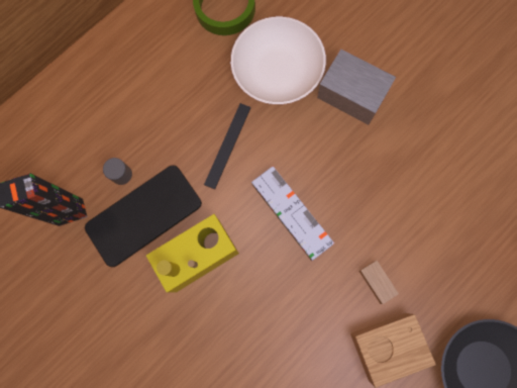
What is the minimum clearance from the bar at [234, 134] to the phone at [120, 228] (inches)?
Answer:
0.6 in
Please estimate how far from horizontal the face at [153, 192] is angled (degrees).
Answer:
0 degrees
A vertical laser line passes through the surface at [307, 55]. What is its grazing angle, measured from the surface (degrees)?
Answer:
52 degrees
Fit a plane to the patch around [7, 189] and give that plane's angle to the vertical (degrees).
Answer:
90 degrees
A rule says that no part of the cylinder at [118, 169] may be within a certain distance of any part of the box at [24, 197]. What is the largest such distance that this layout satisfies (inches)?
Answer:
2.0 in
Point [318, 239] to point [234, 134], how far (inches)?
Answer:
7.7 in
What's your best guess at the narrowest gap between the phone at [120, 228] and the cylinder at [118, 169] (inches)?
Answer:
0.6 in
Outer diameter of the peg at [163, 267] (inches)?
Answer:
0.7 in
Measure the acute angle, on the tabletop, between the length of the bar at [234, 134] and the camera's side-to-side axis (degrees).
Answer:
67 degrees
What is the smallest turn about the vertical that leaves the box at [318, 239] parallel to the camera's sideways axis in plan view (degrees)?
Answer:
53 degrees
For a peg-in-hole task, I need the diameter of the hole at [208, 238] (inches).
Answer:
1.1 in
